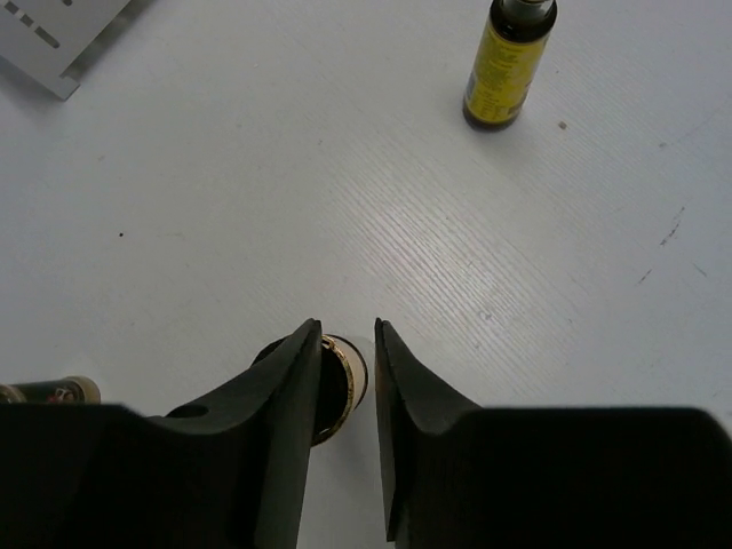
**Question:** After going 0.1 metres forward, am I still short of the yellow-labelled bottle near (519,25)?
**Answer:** Yes.

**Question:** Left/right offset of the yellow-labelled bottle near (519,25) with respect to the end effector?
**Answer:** 0.088 metres to the right.

